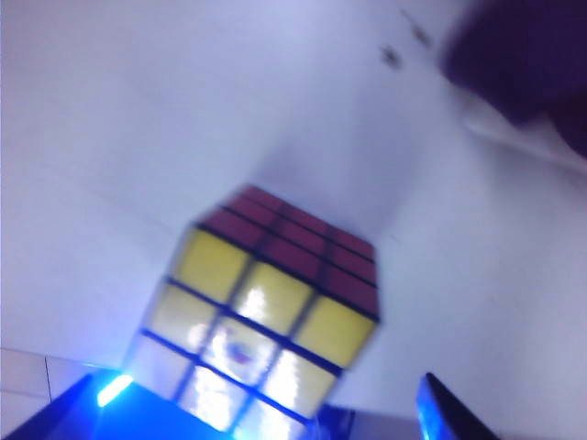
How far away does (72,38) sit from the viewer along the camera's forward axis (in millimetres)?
168

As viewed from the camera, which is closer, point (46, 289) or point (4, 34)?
point (4, 34)

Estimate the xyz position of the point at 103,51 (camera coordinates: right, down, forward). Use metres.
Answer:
(-0.078, -0.067, 0.168)

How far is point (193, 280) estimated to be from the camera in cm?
12.1

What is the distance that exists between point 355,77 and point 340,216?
2.10 inches

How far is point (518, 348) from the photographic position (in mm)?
170

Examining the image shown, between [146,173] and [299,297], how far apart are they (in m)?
0.098

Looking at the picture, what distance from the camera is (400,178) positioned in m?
0.161

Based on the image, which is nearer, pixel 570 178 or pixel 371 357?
pixel 570 178

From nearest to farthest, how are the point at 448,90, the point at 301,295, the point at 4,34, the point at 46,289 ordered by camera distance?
the point at 301,295 < the point at 448,90 < the point at 4,34 < the point at 46,289

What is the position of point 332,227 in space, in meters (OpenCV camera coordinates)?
(0.014, 0.004, 0.167)

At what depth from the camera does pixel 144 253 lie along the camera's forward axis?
0.188m

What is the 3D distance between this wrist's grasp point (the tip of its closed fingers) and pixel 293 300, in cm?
2.7

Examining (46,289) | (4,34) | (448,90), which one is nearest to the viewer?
(448,90)

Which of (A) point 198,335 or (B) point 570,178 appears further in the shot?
(B) point 570,178

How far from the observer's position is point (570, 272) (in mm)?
159

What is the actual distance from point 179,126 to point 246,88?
3.2 centimetres

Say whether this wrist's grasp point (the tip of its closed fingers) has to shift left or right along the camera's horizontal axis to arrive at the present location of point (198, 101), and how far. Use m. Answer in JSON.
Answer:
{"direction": "left", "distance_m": 0.031}

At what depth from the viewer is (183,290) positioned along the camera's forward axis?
12.2 centimetres

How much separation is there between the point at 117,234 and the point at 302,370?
11.1 centimetres

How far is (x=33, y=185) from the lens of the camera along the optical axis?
18.9 centimetres

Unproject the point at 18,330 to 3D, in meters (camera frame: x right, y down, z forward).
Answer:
(-0.142, 0.057, 0.212)

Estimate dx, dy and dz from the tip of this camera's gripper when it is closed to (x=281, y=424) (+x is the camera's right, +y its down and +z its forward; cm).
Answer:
(0.3, 2.6, 3.3)

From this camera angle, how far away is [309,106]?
15.9 cm

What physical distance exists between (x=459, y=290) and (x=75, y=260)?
17.0cm

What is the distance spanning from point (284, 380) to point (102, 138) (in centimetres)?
12.6

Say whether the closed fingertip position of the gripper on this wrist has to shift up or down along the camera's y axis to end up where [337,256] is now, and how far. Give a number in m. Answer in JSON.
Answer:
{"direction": "up", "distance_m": 0.024}
